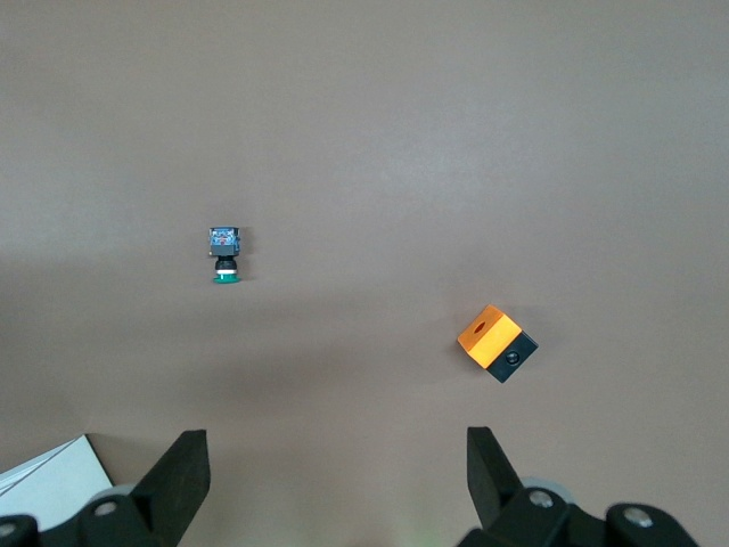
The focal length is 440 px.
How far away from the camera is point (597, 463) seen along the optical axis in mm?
679

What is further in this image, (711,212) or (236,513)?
(236,513)

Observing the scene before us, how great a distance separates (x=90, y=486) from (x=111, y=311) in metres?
0.25

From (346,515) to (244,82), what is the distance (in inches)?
26.28

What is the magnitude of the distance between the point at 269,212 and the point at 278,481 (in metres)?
0.41

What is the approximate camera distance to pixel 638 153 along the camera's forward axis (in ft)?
2.04

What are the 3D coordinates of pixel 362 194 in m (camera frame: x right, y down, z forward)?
(-0.006, -0.115, 0.629)

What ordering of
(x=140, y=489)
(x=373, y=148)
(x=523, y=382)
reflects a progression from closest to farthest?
(x=140, y=489)
(x=373, y=148)
(x=523, y=382)

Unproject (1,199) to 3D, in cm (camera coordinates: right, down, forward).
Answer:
(-52.6, -10.8, 62.8)

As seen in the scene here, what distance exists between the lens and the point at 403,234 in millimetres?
636

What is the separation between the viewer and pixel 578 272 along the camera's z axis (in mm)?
642

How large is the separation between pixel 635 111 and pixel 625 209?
0.14m

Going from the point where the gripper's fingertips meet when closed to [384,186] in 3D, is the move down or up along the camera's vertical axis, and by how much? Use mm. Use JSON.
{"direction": "up", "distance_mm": 186}

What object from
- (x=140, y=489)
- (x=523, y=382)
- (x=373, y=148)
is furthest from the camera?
(x=523, y=382)

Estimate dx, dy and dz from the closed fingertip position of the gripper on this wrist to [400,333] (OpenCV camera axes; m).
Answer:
(0.060, 0.026, 0.490)

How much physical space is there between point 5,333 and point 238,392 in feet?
1.17

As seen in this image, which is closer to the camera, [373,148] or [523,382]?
[373,148]

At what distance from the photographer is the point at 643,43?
0.60m

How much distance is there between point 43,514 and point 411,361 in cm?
51.3

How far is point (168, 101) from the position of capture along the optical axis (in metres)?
0.61

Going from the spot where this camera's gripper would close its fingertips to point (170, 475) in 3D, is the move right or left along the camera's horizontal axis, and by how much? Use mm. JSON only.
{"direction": "left", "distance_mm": 44}

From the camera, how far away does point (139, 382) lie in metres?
0.66

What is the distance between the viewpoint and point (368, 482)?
684 millimetres

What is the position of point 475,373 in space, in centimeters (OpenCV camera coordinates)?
(16.3, 14.7, 66.1)

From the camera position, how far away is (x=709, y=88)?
609mm

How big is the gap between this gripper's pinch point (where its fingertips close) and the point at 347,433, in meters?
0.54
